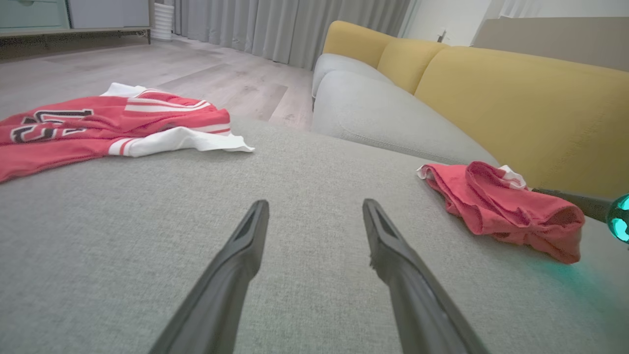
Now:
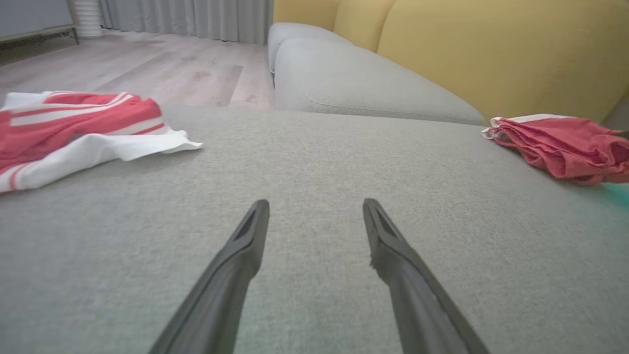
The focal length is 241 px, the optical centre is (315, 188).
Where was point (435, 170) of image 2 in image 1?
[436, 204]
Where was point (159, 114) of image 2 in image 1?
[228, 121]
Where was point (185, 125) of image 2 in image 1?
[242, 132]
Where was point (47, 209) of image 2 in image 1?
[144, 172]
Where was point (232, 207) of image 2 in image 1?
[270, 198]
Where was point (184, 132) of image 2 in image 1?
[242, 138]
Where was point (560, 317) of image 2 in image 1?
[510, 333]
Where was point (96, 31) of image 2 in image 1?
[166, 35]
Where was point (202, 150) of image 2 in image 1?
[253, 154]
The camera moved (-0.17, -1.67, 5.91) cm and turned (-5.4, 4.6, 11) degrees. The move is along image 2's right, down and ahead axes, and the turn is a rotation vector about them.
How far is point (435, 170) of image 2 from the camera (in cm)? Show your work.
Match in image 1: (436, 204)
Lens distortion: small
Without the rotation = (436, 204) rotated by (5.4, -4.6, -11) degrees = (412, 160)
Shift in x = 412 - 435 = -23 px
Pixels from centre = 412 - 315 = 97 px
Depth = (focal length * move right - pixels from centre * move ahead) / shift = (241 * (-0.17) - 97 * 5.91) / (-23) = (-40.97 - 573.27) / (-23) = -614.24 / (-23) = 26.7 cm
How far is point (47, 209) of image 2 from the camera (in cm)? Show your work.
Match in image 1: (144, 172)
Lens distortion: too large to triangulate
Depth by eye ≈ 15.6 cm
